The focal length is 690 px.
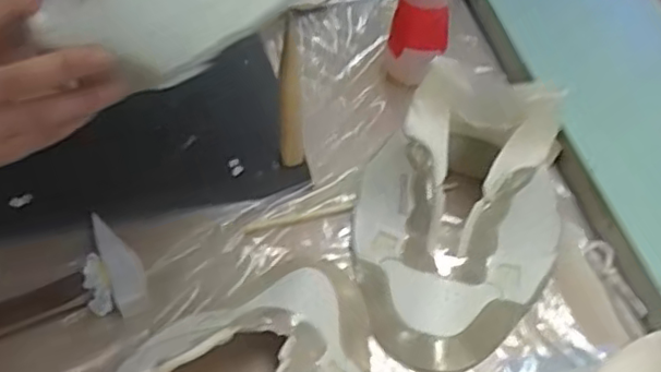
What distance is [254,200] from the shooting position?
0.606m

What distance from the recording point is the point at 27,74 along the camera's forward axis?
1.170 feet

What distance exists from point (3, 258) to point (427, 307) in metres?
0.351

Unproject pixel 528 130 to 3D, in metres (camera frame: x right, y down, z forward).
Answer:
(0.159, -0.045, 0.566)

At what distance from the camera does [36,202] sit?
0.580 meters

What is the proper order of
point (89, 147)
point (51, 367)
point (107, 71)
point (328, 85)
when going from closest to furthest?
point (107, 71), point (51, 367), point (89, 147), point (328, 85)

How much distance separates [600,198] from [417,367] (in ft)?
0.766

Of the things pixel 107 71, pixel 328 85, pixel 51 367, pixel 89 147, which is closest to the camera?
pixel 107 71

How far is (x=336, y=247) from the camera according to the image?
587 mm

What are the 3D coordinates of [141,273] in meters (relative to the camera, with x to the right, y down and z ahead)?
(-0.152, 0.070, 0.546)

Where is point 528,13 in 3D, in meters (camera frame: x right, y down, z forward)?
(0.283, -0.247, 1.005)

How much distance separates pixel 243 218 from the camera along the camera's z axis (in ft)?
1.962

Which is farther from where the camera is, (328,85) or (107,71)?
(328,85)

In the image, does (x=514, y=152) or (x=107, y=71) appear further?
(x=514, y=152)

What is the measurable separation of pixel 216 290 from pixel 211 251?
3.8 cm

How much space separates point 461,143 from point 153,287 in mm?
295

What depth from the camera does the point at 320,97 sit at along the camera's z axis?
73.3 cm

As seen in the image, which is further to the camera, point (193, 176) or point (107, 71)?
point (193, 176)

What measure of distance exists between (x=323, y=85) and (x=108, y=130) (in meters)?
0.262

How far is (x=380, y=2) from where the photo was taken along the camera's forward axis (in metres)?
0.835

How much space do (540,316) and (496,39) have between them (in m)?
0.374

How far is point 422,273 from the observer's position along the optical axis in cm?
54.5

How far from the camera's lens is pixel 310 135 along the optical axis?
68.4cm
